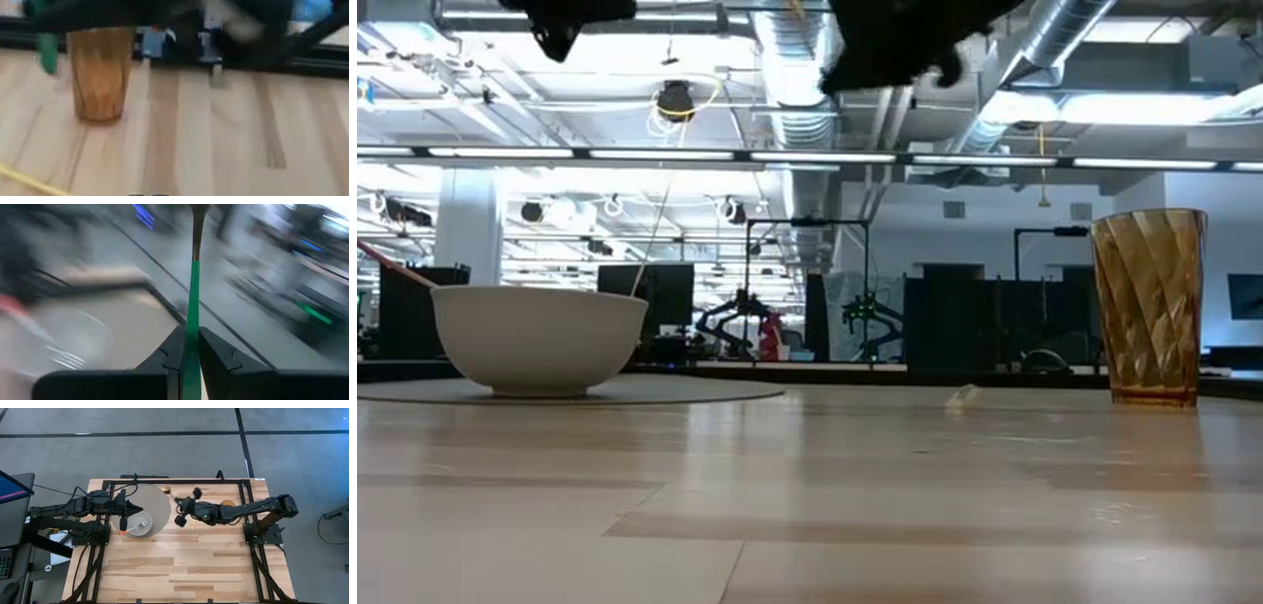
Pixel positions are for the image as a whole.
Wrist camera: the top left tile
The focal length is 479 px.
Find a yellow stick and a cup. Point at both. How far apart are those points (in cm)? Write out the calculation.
Yellow stick: at (25, 180), depth ≈ 53.4 cm
Cup: at (103, 74), depth ≈ 56.1 cm
Difference across the image ≈ 15.0 cm
Depth difference = 56.1 - 53.4 = 2.7 cm
Straight-line distance = √(difference across the image² + depth difference²) = √(15.0² + 2.7²) = 15.2 cm
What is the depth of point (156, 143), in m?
0.592
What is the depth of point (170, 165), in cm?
56.2
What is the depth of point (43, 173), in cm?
54.7
